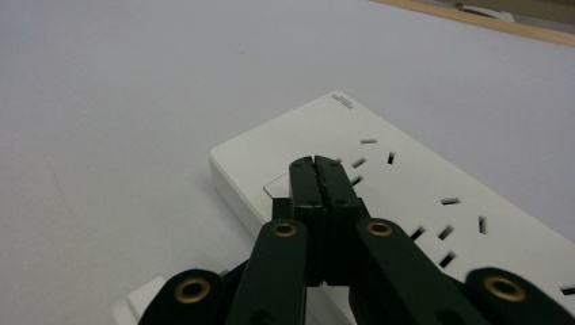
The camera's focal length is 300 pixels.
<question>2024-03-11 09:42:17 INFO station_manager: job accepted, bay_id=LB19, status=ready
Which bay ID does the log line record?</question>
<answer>The log line records the bay ID as LB19.</answer>
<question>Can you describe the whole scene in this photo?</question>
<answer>A black gripper with brass-coloured rings at its joints reaches in from the bottom, its fingers close together. Beyond it, a white block with several groups of dark slots, like a multi-socket power strip, lies on a plain pale surface. A light brown edge is visible in the top right corner.</answer>
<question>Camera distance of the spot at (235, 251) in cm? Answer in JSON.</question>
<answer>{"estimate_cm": 13}</answer>
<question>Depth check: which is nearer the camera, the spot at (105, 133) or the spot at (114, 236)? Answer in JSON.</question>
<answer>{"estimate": "spot at (114, 236)"}</answer>
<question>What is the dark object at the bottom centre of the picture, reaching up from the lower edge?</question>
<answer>A black robotic gripper</answer>
